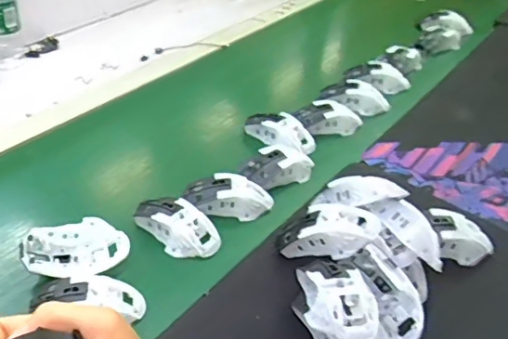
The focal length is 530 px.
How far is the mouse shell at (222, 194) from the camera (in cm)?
68.3
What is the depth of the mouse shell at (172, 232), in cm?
63.7
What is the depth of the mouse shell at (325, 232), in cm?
59.5
